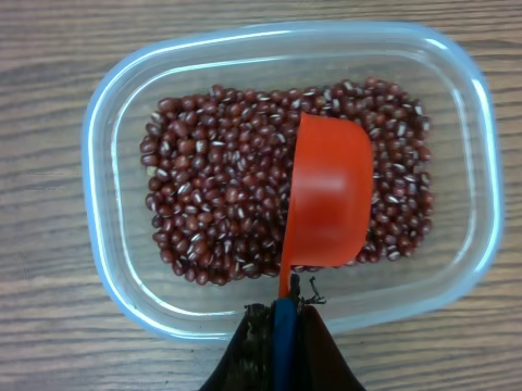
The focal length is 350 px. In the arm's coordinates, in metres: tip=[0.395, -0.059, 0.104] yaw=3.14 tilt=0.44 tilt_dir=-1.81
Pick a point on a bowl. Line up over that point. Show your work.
Bowl: pixel (282, 55)
Going straight down, the gripper lands at: (275, 264)
Offset right in the image ≈ 0.005 m
Offset up in the image ≈ 0.115 m
Image right, in the arm's axes = (cos(yaw), sin(yaw)) = (cos(3.14), sin(3.14)) = (-1.000, 0.002)
Image up, in the arm's axes = (-sin(yaw), cos(yaw)) = (-0.002, -1.000)
Move = offset right · image right + offset up · image up = 0.005 · (-1.000, 0.002) + 0.115 · (-0.002, -1.000) = (-0.005, -0.115) m
Goal = tip + move = (0.395, -0.059) + (-0.005, -0.115) = (0.390, -0.174) m
Length of the move = √((-0.005)² + (-0.115)²) = 0.115 m
Lined up to begin with (within 0.02 m)? 0.115 ≥ 0.02, so no
